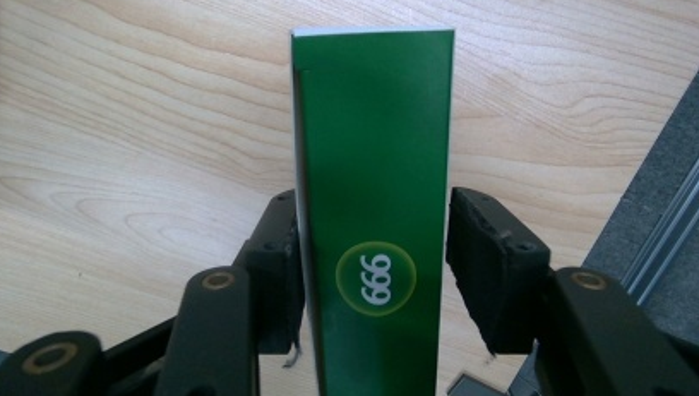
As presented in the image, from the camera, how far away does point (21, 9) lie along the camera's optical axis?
0.628 feet

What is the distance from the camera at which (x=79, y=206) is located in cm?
22.4

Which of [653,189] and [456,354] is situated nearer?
[456,354]

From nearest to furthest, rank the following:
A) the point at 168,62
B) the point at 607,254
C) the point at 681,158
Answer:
the point at 168,62 → the point at 681,158 → the point at 607,254

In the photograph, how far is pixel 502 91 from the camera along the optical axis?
20.3cm

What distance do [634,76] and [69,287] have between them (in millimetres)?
362

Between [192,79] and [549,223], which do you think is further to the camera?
[549,223]

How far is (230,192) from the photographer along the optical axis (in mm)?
221

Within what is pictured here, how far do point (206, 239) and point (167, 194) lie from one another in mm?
35

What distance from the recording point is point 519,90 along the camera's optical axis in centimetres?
20.2

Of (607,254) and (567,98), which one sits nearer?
(567,98)

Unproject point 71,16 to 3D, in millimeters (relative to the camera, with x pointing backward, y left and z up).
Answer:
(-192, 145, 95)

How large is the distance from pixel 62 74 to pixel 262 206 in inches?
5.08

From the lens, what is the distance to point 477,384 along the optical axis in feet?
0.852

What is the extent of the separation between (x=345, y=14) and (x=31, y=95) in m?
0.178

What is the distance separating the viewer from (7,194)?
0.222m

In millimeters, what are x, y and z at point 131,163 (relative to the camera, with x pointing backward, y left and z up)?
(-216, 128, 20)

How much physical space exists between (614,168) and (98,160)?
11.83 inches

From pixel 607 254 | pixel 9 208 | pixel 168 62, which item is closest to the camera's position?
pixel 168 62

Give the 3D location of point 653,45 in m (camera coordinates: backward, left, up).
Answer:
(-0.195, -0.161, 0.081)

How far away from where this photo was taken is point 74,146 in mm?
213

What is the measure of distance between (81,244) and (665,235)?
122.9cm

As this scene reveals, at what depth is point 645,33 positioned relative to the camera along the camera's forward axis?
193 mm
